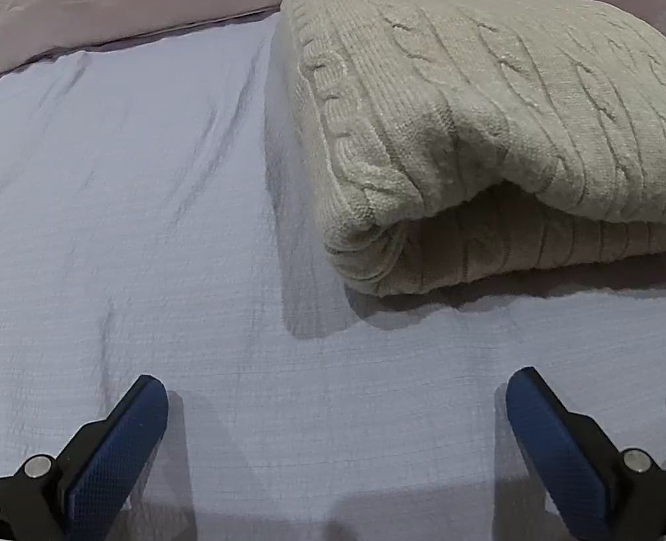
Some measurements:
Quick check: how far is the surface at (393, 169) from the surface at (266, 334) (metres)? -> about 0.06 m
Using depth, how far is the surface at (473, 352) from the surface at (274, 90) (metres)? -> about 0.16 m
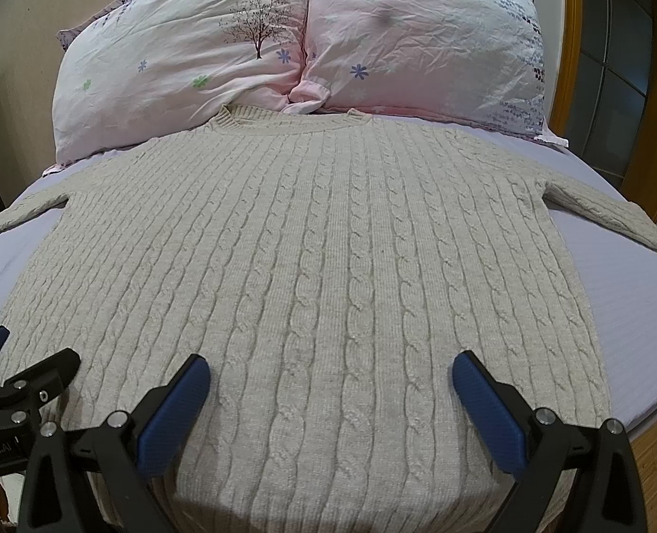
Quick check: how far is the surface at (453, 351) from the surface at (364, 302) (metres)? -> about 0.05 m
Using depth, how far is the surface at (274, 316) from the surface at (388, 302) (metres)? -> about 0.05 m
